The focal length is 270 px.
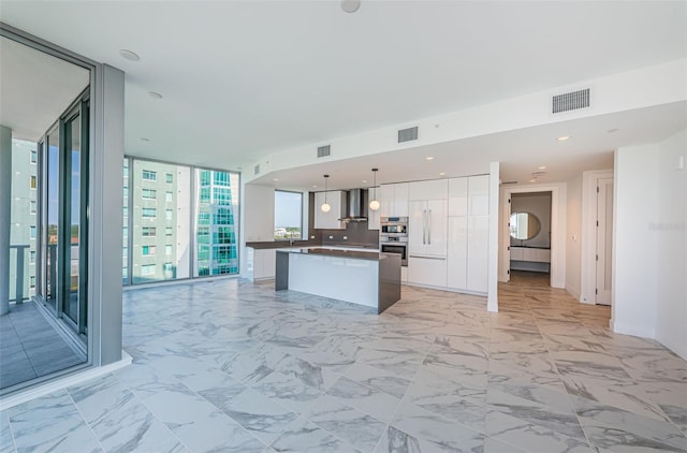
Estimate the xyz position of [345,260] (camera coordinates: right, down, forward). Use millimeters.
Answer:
(29, 614, 4988)

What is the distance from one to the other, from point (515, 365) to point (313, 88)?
3500mm

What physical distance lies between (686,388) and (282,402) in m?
3.47

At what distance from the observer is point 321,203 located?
28.7 feet

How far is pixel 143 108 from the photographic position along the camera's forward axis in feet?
11.3

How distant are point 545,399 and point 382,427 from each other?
139cm

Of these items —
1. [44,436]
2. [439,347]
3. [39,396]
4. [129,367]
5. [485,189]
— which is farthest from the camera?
[485,189]

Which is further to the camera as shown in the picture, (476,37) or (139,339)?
(139,339)

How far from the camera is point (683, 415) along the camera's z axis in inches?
79.6

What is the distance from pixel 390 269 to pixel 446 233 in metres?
1.90

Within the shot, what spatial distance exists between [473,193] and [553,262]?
3.00m

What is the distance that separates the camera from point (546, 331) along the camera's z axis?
3.70 meters

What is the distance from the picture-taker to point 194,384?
233 cm

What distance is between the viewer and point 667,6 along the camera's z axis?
1782 millimetres

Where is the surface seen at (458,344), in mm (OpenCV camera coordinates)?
(1364, 1390, 3246)

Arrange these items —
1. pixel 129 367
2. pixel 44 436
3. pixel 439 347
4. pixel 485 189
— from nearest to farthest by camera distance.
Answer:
pixel 44 436 → pixel 129 367 → pixel 439 347 → pixel 485 189

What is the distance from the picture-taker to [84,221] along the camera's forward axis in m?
2.76

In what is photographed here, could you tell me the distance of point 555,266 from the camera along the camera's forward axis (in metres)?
6.57

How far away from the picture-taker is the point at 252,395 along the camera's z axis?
2.19 m

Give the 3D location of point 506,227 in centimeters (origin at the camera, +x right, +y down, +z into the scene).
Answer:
(415, 1, 701)

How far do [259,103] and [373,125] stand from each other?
5.06ft

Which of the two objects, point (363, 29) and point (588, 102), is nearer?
point (363, 29)
